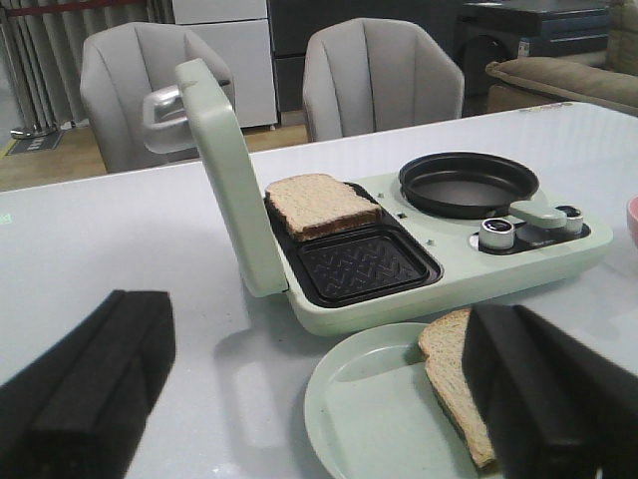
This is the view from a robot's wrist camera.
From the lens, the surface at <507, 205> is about 54.2 cm away.
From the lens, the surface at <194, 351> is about 46.8 cm away.
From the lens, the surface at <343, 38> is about 140.6 cm away.
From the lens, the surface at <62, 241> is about 67.6 cm away.
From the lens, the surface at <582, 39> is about 209.6 cm away.
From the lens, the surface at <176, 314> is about 52.0 cm away.
